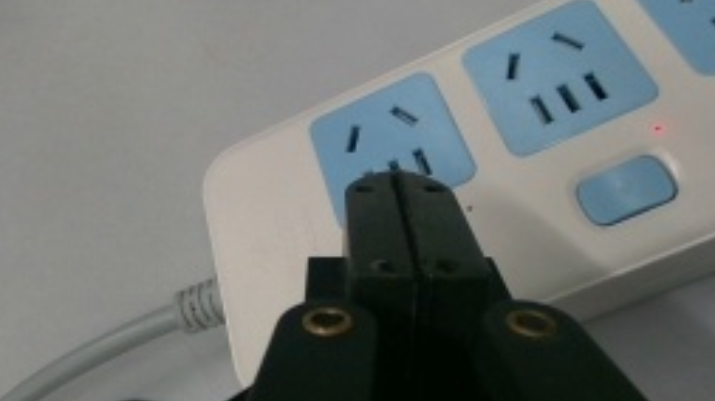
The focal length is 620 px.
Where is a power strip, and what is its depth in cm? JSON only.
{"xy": [676, 117], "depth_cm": 12.6}
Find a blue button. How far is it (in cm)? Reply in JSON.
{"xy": [631, 187], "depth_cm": 12.3}
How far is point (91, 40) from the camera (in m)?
0.260
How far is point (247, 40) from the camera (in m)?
0.225
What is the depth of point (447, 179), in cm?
13.8
